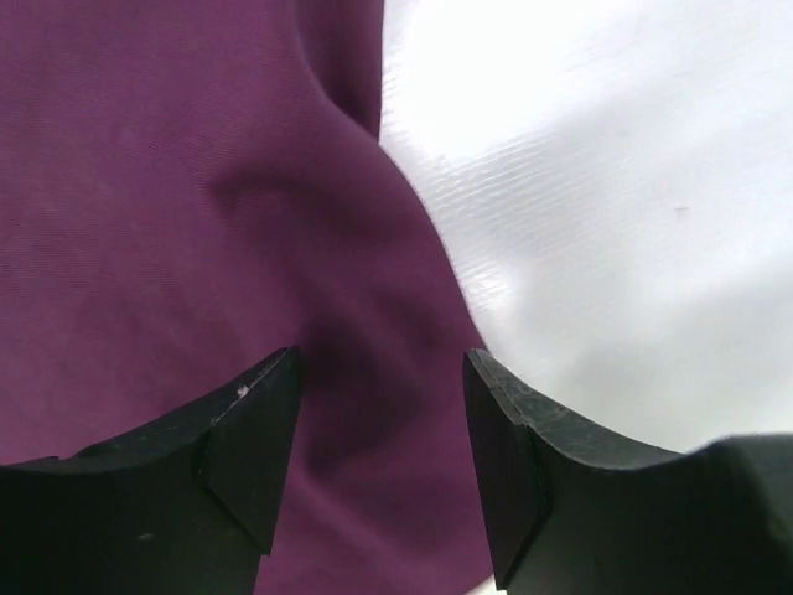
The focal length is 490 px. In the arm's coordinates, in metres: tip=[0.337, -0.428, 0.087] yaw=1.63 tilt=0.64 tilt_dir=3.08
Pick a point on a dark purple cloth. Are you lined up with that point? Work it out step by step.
Dark purple cloth: at (207, 211)
Spot straight below the gripper: (377, 334)
Error right in the image ≈ -0.053 m
Error up in the image ≈ 0.043 m
Image right, in the arm's axes = (cos(yaw), sin(yaw)) = (cos(1.63), sin(1.63)) = (-0.059, 0.998)
Image up, in the arm's axes = (-sin(yaw), cos(yaw)) = (-0.998, -0.059)
Move = error right × image right + error up × image up = -0.053 × (-0.059, 0.998) + 0.043 × (-0.998, -0.059) = (-0.040, -0.055) m
Target = tip + move = (0.337, -0.428) + (-0.040, -0.055) = (0.297, -0.483) m
Length of the move = √((-0.040)² + (-0.055)²) = 0.068 m
Lined up (within 0.02 m)? 0.068 ≥ 0.02, so no
